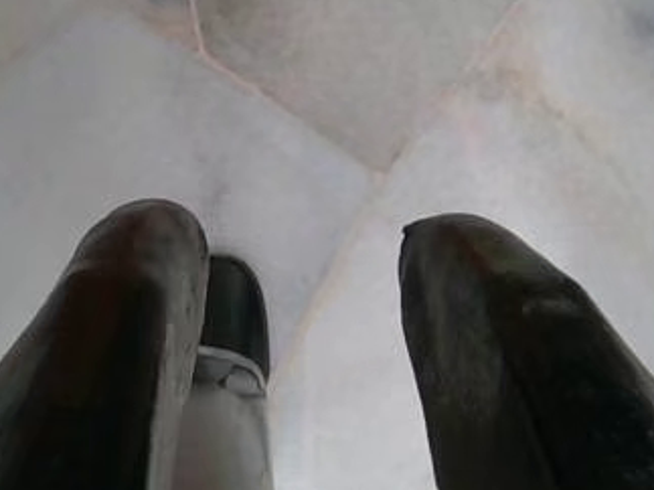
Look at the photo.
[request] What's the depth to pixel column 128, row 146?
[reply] 63 centimeters
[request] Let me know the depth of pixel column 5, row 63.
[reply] 61 centimeters
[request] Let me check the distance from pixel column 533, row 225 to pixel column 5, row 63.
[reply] 43 centimeters
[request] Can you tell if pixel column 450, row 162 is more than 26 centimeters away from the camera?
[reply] yes
